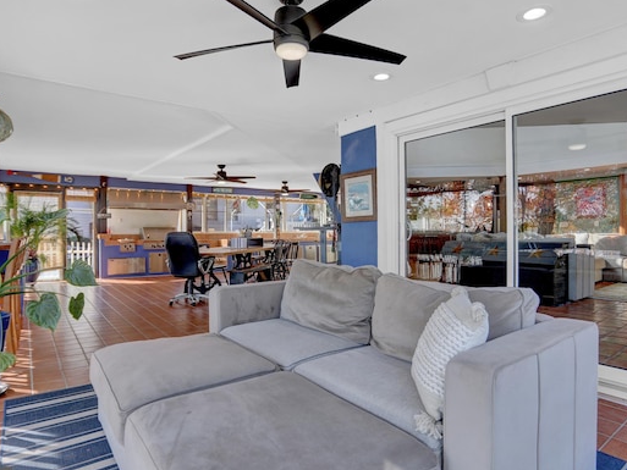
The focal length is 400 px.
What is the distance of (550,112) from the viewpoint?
2.96 m

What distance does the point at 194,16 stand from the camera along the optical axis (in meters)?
2.33

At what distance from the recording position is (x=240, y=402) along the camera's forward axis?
148cm

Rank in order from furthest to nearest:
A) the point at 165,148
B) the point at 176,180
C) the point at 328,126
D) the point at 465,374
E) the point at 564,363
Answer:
1. the point at 176,180
2. the point at 165,148
3. the point at 328,126
4. the point at 564,363
5. the point at 465,374

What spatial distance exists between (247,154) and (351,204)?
304cm

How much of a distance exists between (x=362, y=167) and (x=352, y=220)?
2.00 feet

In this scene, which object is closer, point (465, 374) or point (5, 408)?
point (465, 374)

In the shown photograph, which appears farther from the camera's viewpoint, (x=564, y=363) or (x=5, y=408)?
(x=5, y=408)

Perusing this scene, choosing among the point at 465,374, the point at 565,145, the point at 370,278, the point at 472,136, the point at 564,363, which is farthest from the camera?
the point at 472,136

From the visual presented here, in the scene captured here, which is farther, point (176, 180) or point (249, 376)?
point (176, 180)

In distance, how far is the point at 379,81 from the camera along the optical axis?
3.38 metres

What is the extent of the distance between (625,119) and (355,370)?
265 centimetres

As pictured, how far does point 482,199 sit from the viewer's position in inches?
141

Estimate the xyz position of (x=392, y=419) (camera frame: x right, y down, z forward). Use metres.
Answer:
(0.28, 0.65, 1.41)

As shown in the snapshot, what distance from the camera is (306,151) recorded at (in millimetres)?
6426

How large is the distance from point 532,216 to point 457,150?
1059 millimetres

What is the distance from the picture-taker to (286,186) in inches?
431

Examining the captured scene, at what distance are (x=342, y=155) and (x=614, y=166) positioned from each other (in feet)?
8.73

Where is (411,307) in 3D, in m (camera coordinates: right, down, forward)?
(0.46, 0.34, 1.87)

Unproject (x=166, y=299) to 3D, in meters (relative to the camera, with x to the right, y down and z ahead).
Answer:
(-2.23, 0.99, 6.09)

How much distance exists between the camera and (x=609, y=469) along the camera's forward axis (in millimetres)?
1748

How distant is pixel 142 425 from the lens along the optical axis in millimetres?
1357

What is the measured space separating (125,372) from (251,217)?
1052 centimetres
